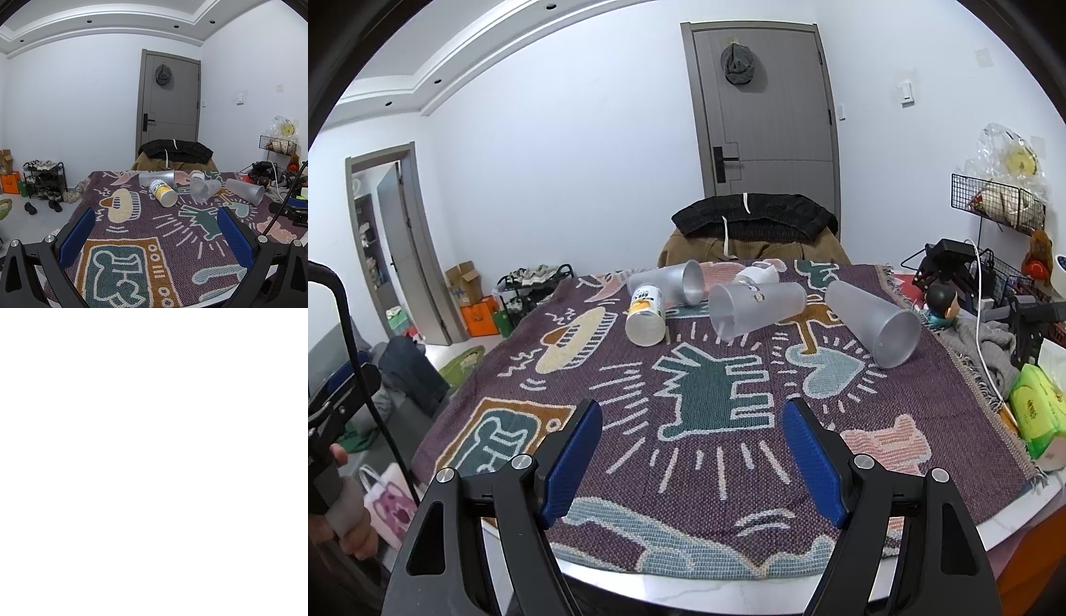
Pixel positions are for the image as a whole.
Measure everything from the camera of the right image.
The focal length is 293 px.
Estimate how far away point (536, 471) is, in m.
0.07
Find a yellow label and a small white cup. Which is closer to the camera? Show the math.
Yellow label: pixel (646, 314), depth ≈ 43.0 cm
Small white cup: pixel (755, 274), depth ≈ 50.3 cm
Compare the depths: 43.0 < 50.3
Answer: yellow label
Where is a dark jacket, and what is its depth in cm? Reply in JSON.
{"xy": [753, 221], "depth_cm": 80.0}
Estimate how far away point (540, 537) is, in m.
0.05
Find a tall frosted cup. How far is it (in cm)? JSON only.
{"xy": [872, 322], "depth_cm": 32.7}
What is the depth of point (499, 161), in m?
1.59
